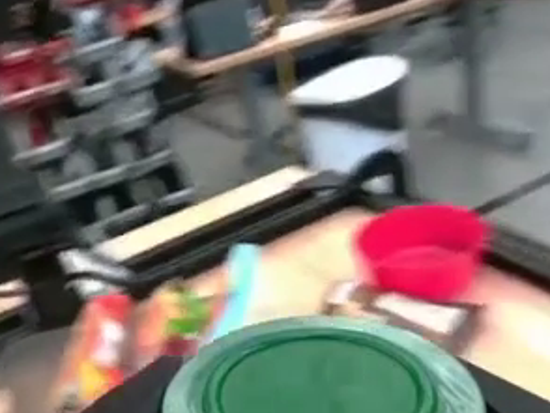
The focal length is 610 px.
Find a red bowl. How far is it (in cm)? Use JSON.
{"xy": [419, 243], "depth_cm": 60.0}
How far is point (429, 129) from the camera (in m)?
3.34
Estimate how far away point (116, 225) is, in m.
2.30
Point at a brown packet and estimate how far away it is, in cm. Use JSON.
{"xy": [440, 322], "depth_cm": 48.2}
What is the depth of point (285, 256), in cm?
66.9
